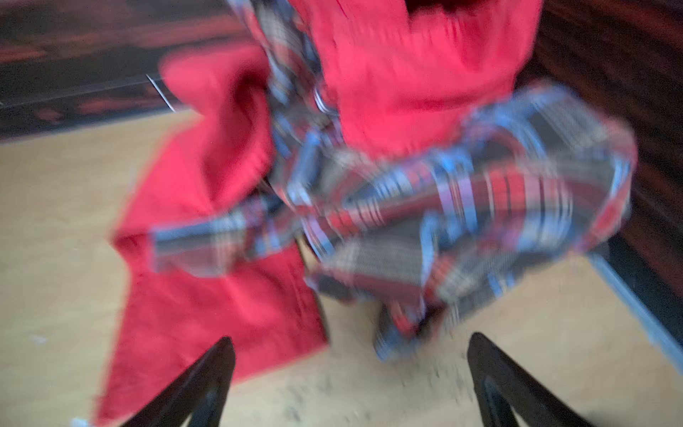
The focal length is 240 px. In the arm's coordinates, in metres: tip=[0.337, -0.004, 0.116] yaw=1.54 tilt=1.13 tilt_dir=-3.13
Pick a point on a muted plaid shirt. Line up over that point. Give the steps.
Muted plaid shirt: pixel (425, 232)
Spot straight below the gripper: (354, 374)
Gap right in the image ~ 0.048 m
Gap up in the image ~ 0.061 m
Image right, in the arm's axes = (cos(yaw), sin(yaw)) = (cos(1.54), sin(1.54)) = (0.031, 1.000)
Image up, in the arm's axes = (-sin(yaw), cos(yaw)) = (-1.000, 0.031)
Move = gap right * image right + gap up * image up = 0.048 * (0.031, 1.000) + 0.061 * (-1.000, 0.031) = (-0.060, 0.050) m
Target = tip + move = (0.337, -0.004) + (-0.060, 0.050) = (0.277, 0.046) m
Distance to move = sqrt((-0.060)**2 + 0.050**2) = 0.078 m
Lined up to begin with (within 0.02 m)? 0.078 >= 0.02, so no
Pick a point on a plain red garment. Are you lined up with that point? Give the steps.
Plain red garment: pixel (257, 306)
Spot straight below the gripper: (354, 374)
Gap right in the image ~ -0.081 m
Gap up in the image ~ 0.047 m
Image right, in the arm's axes = (cos(yaw), sin(yaw)) = (cos(1.54), sin(1.54)) = (0.031, 1.000)
Image up, in the arm's axes = (-sin(yaw), cos(yaw)) = (-1.000, 0.031)
Move = gap right * image right + gap up * image up = -0.081 * (0.031, 1.000) + 0.047 * (-1.000, 0.031) = (-0.050, -0.080) m
Target = tip + move = (0.337, -0.004) + (-0.050, -0.080) = (0.287, -0.084) m
Distance to move = sqrt((-0.050)**2 + (-0.080)**2) = 0.094 m
Lined up (within 0.02 m)? 0.094 >= 0.02, so no
